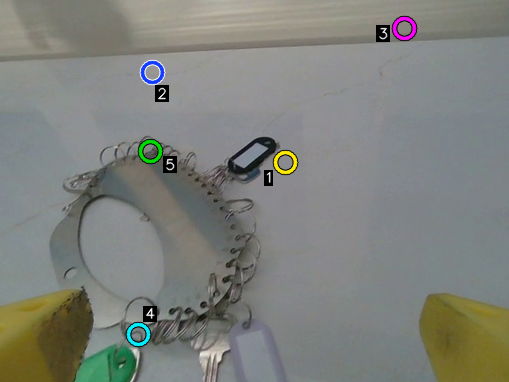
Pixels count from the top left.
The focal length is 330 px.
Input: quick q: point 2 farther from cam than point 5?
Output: Yes.
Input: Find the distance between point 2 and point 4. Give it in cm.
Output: Around 34.2 cm.
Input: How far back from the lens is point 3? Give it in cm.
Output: Around 40.3 cm.
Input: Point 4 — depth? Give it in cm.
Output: Around 18.1 cm.
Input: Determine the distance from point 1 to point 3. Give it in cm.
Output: Around 27.4 cm.
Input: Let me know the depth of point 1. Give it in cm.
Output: Around 26.3 cm.
